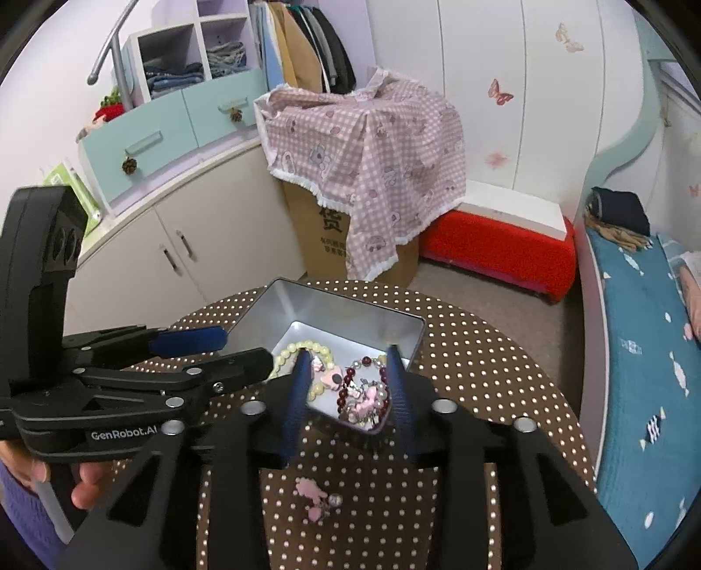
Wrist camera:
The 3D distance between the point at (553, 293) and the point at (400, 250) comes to 31 in.
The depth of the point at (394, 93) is 38 in.
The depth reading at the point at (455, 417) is 3 in.
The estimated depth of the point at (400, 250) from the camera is 43 in.
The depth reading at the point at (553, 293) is 40 in.
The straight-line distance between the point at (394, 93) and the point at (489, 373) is 48 in.
